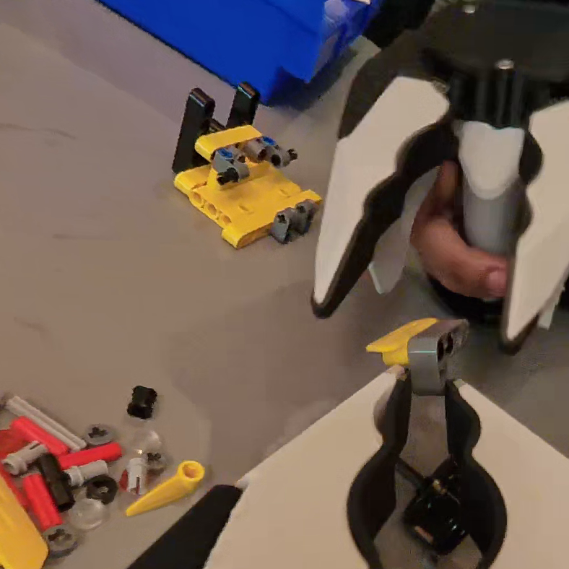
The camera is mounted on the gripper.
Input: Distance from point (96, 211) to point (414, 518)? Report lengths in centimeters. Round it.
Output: 17 cm
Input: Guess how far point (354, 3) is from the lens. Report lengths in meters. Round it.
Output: 0.43 m
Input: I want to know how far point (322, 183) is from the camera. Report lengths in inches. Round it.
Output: 14 in
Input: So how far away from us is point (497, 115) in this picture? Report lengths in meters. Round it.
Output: 0.23 m
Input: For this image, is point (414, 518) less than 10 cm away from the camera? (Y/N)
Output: N
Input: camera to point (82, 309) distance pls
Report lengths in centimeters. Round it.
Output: 22 cm
